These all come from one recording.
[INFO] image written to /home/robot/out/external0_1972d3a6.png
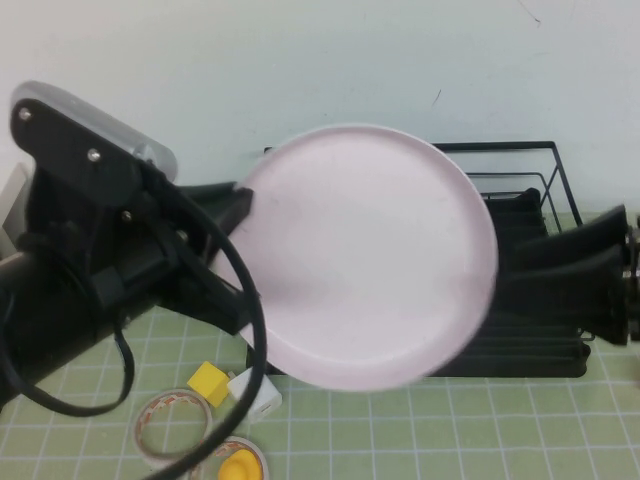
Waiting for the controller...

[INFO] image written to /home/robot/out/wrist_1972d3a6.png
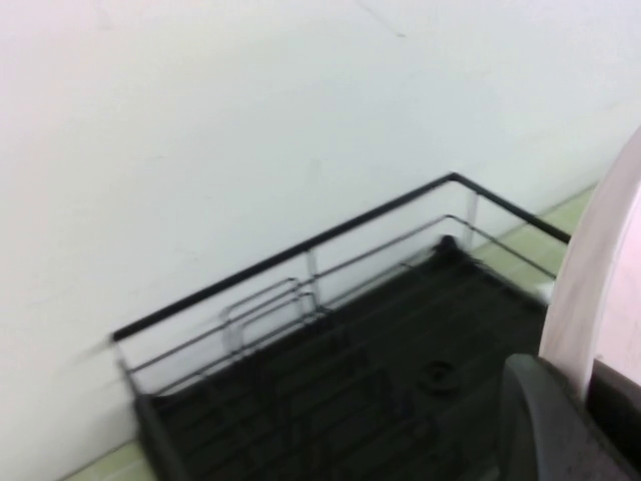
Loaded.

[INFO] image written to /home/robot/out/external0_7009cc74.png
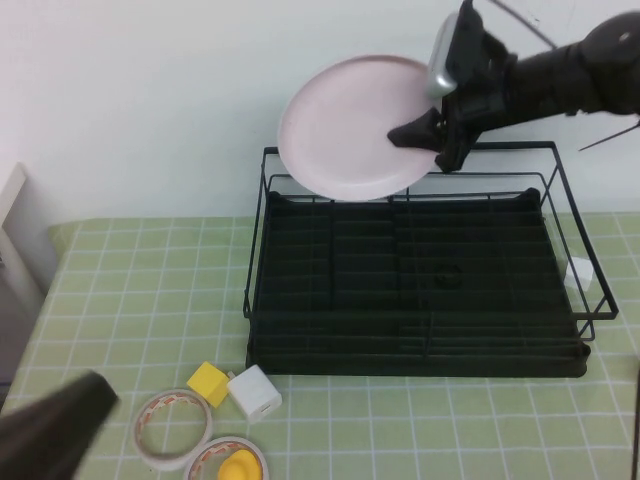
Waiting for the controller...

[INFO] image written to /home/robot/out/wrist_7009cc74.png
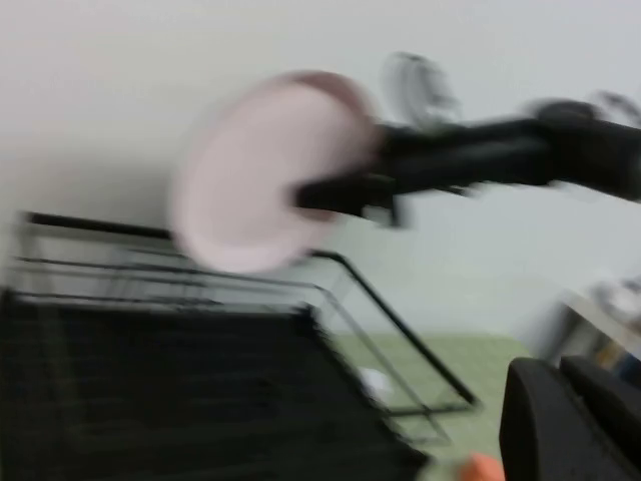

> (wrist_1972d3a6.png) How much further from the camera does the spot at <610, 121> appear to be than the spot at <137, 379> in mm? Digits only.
265
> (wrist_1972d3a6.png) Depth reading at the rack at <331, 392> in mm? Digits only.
615
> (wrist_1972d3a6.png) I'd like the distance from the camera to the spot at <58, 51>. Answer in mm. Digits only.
439
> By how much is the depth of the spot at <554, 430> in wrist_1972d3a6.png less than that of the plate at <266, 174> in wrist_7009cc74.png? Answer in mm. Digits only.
442
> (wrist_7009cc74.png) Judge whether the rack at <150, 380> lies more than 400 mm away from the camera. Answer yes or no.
Yes
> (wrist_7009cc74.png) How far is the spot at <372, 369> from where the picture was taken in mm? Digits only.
869
